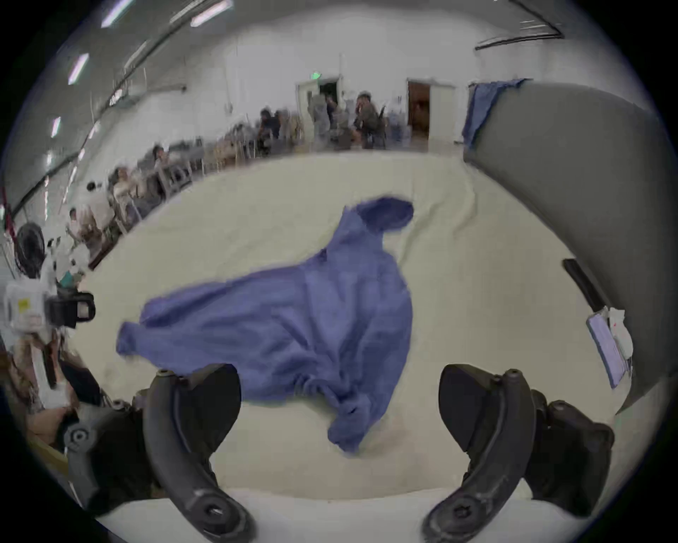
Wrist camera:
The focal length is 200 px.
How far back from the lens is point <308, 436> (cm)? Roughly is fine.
17 centimetres

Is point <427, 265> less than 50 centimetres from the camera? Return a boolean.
true

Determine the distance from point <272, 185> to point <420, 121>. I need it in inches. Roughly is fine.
273 inches

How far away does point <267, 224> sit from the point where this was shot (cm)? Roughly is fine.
52 centimetres

